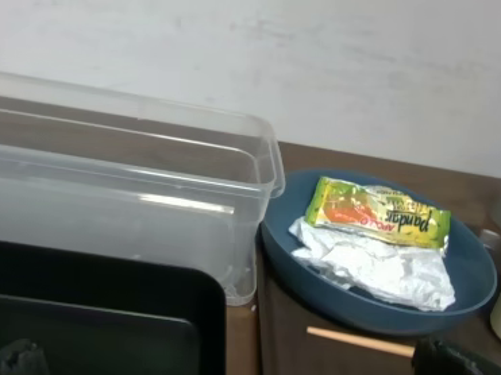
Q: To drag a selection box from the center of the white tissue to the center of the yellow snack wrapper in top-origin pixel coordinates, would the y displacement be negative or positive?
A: negative
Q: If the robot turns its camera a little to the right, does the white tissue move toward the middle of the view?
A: yes
